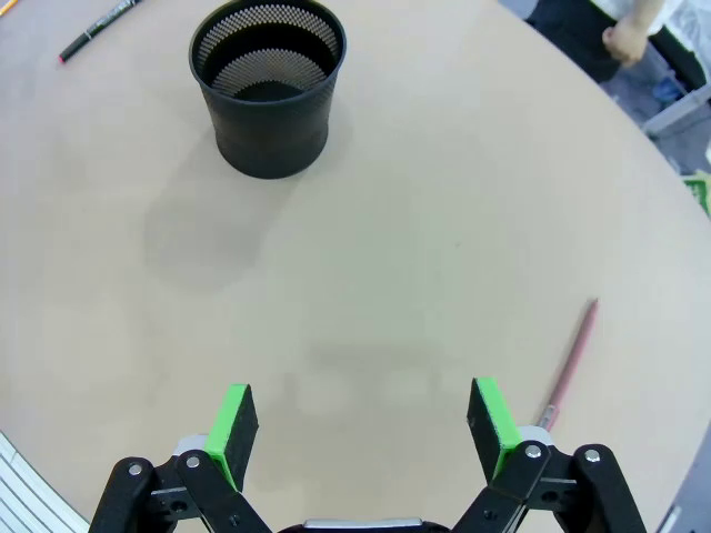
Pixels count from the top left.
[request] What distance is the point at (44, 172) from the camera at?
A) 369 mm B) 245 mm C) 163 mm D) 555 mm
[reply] B
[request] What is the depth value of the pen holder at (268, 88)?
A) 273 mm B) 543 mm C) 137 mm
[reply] A
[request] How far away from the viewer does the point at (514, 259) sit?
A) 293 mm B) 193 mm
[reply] A
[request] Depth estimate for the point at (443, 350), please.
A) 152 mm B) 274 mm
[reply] B
